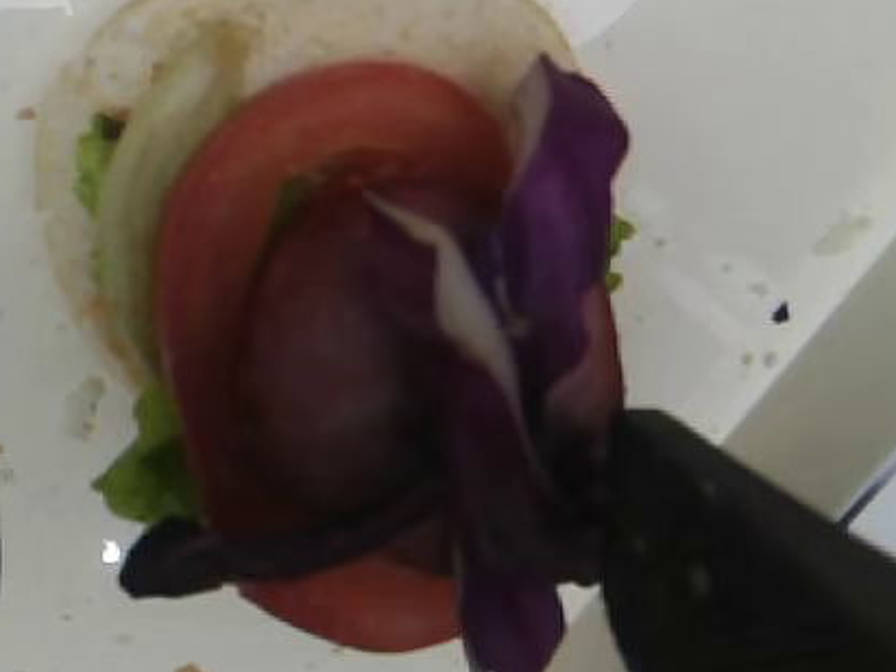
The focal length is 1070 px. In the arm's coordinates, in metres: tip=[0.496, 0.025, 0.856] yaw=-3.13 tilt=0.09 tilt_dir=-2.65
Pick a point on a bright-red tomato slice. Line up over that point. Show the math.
Bright-red tomato slice: pixel (293, 208)
Spot straight below the gripper: (289, 407)
Gap right in the image ≈ 0.002 m
Gap up in the image ≈ 0.023 m
Image right, in the arm's axes = (cos(yaw), sin(yaw)) = (cos(-3.13), sin(-3.13)) = (-1.000, -0.012)
Image up, in the arm's axes = (-sin(yaw), cos(yaw)) = (0.012, -1.000)
Move = gap right * image right + gap up * image up = 0.002 * (-1.000, -0.012) + 0.023 * (0.012, -1.000) = (-0.002, -0.023) m
Goal = tip + move = (0.496, 0.025) + (-0.002, -0.023) = (0.494, 0.002) m
Distance to move = sqrt((-0.002)^2 + (-0.023)^2) = 0.023 m
Already lined up (within 0.02 m)? 0.023 >= 0.02, so no
